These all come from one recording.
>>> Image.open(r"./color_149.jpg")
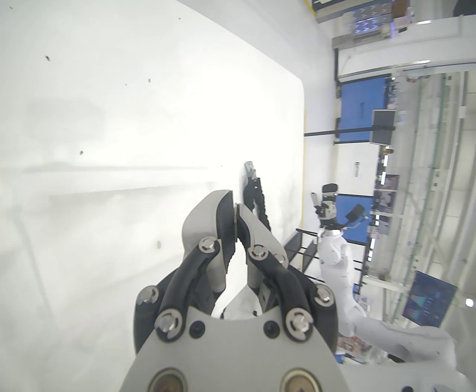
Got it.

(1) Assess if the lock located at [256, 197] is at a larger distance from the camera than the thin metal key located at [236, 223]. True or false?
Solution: true
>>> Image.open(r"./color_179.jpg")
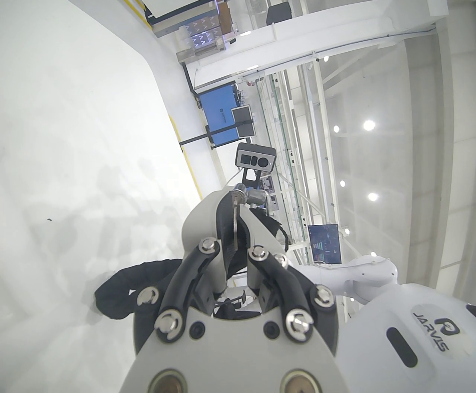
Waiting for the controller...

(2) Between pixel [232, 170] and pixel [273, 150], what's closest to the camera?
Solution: pixel [273, 150]
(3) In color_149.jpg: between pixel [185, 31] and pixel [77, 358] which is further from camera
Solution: pixel [185, 31]
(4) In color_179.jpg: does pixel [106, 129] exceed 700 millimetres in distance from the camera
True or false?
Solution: false
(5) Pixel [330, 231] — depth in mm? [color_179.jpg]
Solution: about 4103 millimetres
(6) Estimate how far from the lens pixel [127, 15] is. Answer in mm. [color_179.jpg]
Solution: about 1995 millimetres
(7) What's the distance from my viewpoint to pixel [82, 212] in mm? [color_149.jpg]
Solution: about 189 millimetres
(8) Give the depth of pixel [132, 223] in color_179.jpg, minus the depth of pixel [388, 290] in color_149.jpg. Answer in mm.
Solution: -4099 millimetres
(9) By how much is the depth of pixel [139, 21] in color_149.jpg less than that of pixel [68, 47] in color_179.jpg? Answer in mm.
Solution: 41 millimetres
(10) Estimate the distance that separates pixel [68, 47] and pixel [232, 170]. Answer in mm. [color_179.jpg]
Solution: about 4464 millimetres
